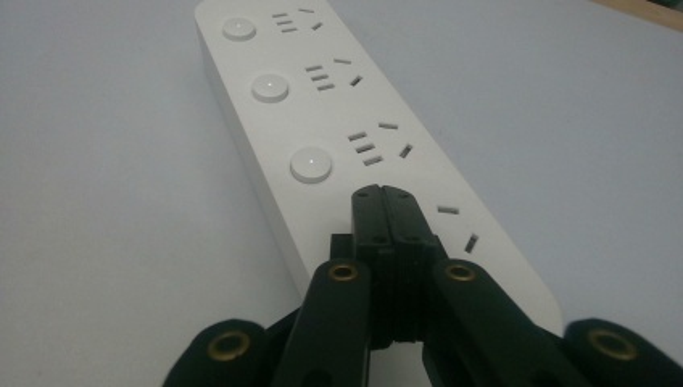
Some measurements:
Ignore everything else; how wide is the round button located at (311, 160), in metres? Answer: It's about 0.015 m across.
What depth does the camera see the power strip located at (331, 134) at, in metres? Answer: 0.141 m from the camera.
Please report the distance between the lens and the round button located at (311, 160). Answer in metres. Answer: Approximately 0.131 m.
